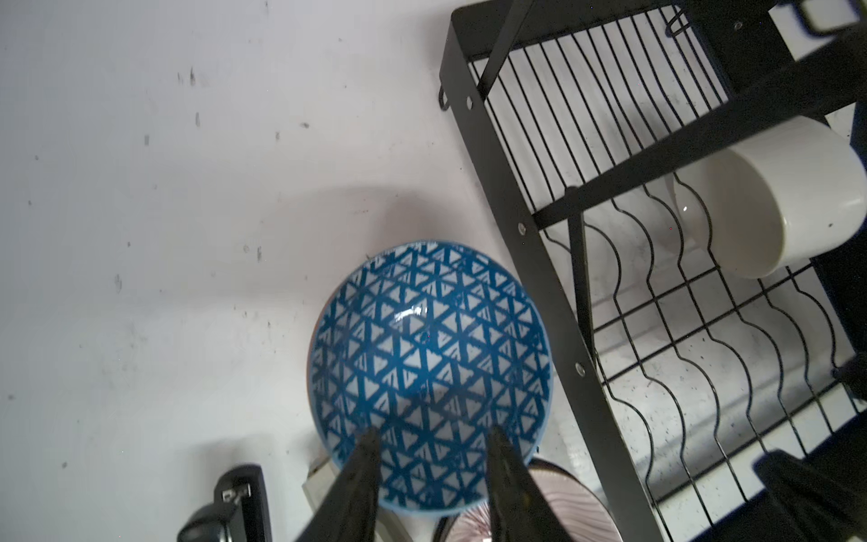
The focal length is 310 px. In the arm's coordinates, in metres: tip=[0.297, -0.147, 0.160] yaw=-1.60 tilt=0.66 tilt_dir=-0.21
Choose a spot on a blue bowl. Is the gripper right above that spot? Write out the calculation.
Blue bowl: pixel (428, 346)
Going straight down, the gripper lands at: (410, 390)
Gap right in the image ≈ 0.011 m
Gap up in the image ≈ 0.021 m
Image right, in the arm's axes = (cos(yaw), sin(yaw)) = (cos(-1.60), sin(-1.60)) = (-0.029, -1.000)
Image up, in the arm's axes = (-sin(yaw), cos(yaw)) = (1.000, -0.029)
Move = gap right × image right + gap up × image up = 0.011 × (-0.029, -1.000) + 0.021 × (1.000, -0.029) = (0.021, -0.012) m
Target = tip + move = (0.297, -0.147) + (0.021, -0.012) = (0.318, -0.159) m
Length of the move = √(0.021² + (-0.012)²) = 0.024 m
Lined up (within 0.02 m)? 0.024 ≥ 0.02, so no
